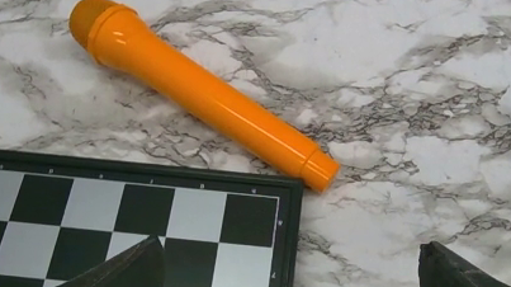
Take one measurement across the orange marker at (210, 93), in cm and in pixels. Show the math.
Physical size ≈ 23.1 cm
Edge pixels: (72, 10), (337, 169)
Size in pixels = √((337 − 72)² + (169 − 10)²) = 309 px
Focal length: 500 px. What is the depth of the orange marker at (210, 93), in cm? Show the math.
Distance = focal length × physical size ÷ size in pixels = 500 × 23.1 ÷ 309 = 37.4 cm
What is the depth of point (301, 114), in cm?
38.8
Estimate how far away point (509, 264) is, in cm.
34.8
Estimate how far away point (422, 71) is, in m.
0.406
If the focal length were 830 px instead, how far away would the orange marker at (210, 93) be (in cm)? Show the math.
Distance = focal length × physical size ÷ size in pixels = 830 × 23.1 ÷ 309 = 62.0 cm
